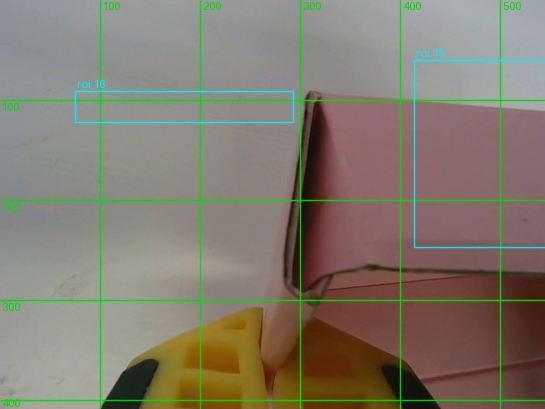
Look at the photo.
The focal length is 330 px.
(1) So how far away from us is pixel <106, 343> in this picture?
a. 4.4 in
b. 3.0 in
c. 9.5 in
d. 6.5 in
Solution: d.
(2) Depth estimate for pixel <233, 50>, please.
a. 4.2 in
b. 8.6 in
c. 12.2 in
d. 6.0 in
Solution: b.
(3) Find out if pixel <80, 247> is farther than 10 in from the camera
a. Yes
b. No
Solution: b.
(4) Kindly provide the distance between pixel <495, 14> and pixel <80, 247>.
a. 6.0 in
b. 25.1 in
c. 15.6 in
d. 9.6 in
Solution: c.
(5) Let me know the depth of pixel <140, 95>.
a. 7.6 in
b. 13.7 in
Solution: a.
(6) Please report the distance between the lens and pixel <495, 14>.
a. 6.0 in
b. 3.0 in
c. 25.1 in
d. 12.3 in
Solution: d.
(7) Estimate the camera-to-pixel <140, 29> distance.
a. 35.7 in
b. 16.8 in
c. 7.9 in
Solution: c.
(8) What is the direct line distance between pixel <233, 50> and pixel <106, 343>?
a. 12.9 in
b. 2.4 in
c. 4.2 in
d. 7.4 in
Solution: d.
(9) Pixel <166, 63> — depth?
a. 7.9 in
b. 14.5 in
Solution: a.
